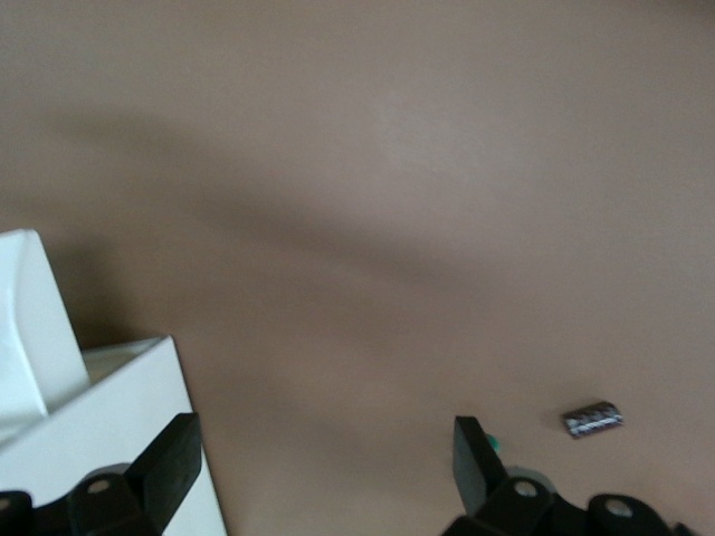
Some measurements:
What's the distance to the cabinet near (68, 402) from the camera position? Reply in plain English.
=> In this image, the depth of the cabinet near (68, 402) is roughly 15.6 inches.
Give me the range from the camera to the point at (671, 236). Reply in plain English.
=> From where the picture was taken, the point at (671, 236) is about 19.8 inches away.
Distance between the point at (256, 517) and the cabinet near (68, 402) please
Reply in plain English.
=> The actual distance between the point at (256, 517) and the cabinet near (68, 402) is close to 13.6 inches.
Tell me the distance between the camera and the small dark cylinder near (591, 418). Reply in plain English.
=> The camera is separated from the small dark cylinder near (591, 418) by 21.1 inches.
